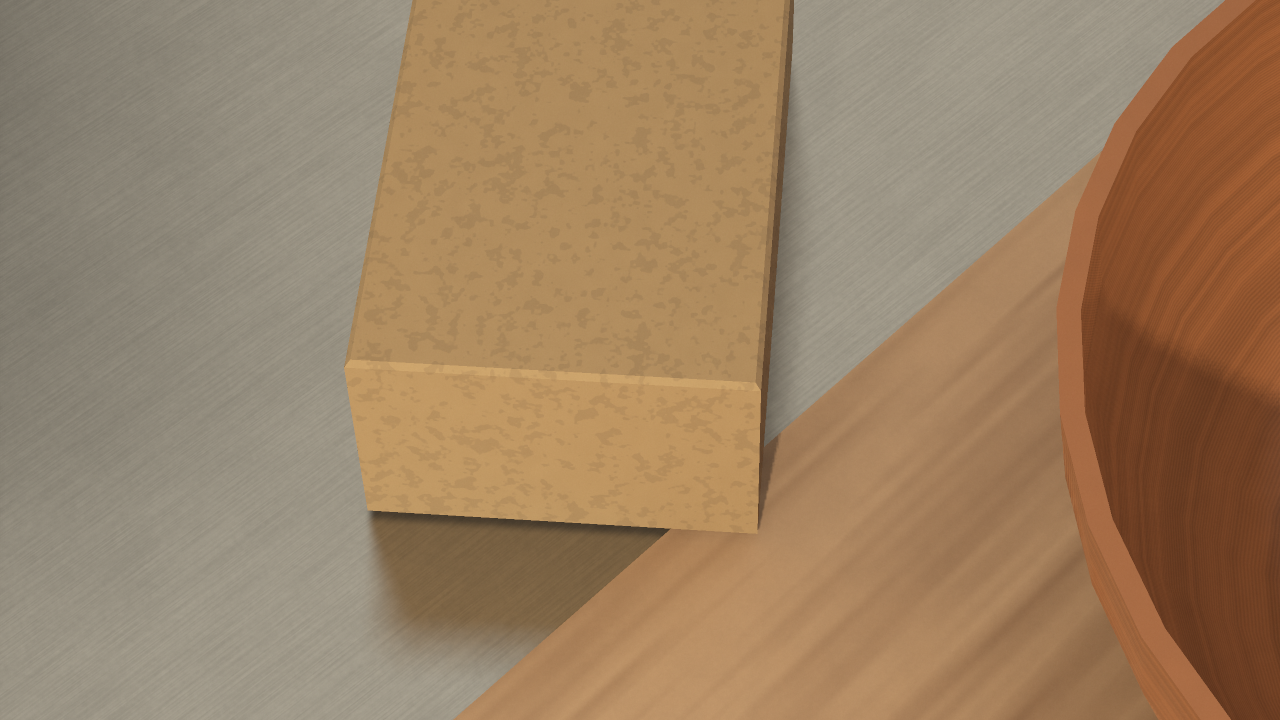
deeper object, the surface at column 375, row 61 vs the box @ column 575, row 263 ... The surface at column 375, row 61.
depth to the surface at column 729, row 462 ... 0.396 meters.
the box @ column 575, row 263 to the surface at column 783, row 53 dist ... 0.050 meters.
